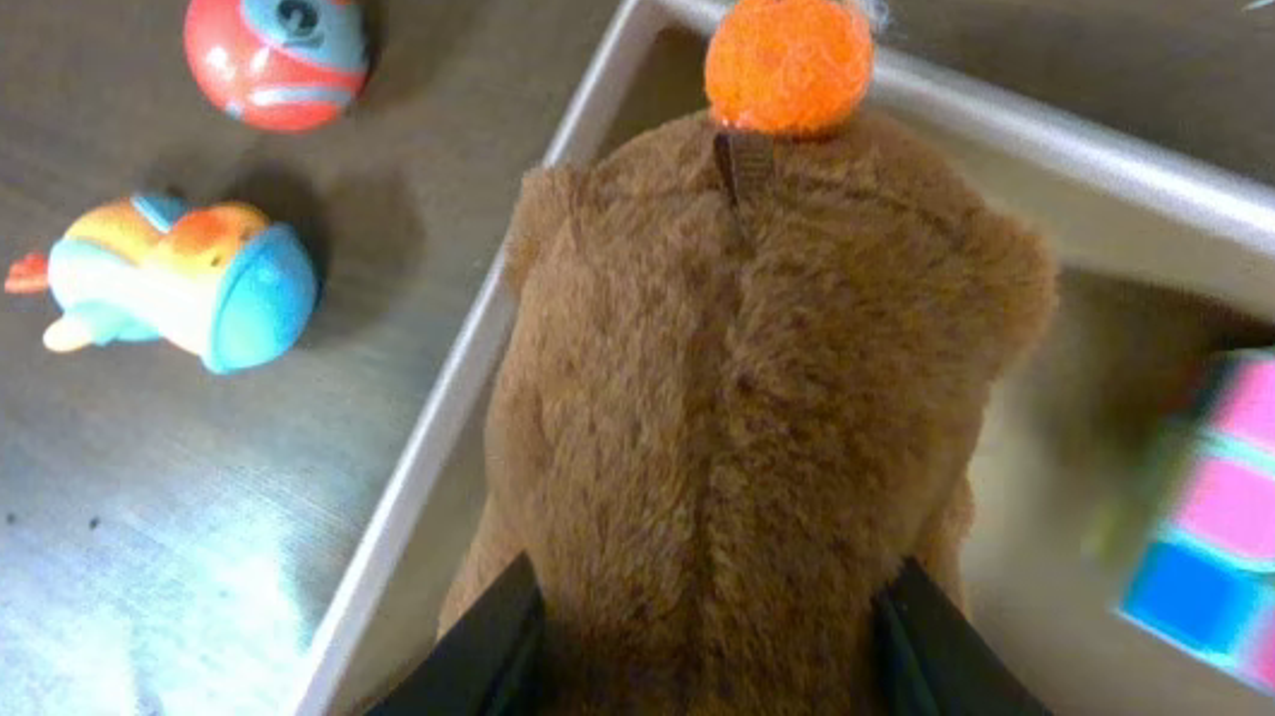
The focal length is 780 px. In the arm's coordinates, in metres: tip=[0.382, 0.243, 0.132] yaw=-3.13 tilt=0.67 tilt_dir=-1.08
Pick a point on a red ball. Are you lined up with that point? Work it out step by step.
Red ball: at (272, 20)
Going straight down, the gripper lands at: (687, 567)
Error right in the image ≈ -0.183 m
Error up in the image ≈ 0.145 m
Image right, in the arm's axes = (cos(yaw), sin(yaw)) = (cos(-3.13), sin(-3.13)) = (-1.000, -0.012)
Image up, in the arm's axes = (-sin(yaw), cos(yaw)) = (0.012, -1.000)
Move = error right · image right + error up · image up = -0.183 · (-1.000, -0.012) + 0.145 · (0.012, -1.000) = (0.185, -0.143) m
Goal = tip + move = (0.382, 0.243) + (0.185, -0.143) = (0.567, 0.100) m
Length of the move = √(0.185² + (-0.143)²) = 0.234 m
Lined up (within 0.02 m)? 0.234 ≥ 0.02, so no
